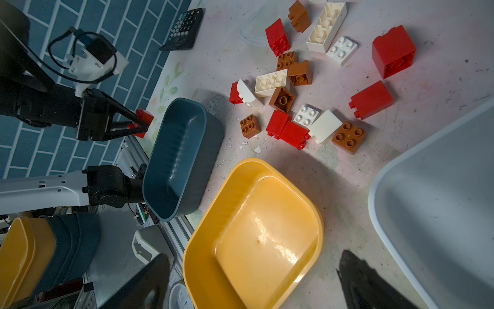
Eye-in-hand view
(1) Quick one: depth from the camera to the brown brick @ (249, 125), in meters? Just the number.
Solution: 0.33
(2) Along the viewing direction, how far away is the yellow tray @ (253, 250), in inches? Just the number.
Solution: 12
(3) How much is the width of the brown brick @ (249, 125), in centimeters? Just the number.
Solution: 4
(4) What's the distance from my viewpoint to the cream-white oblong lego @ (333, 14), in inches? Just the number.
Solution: 11
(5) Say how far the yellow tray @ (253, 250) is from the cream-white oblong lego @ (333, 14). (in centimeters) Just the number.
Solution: 39
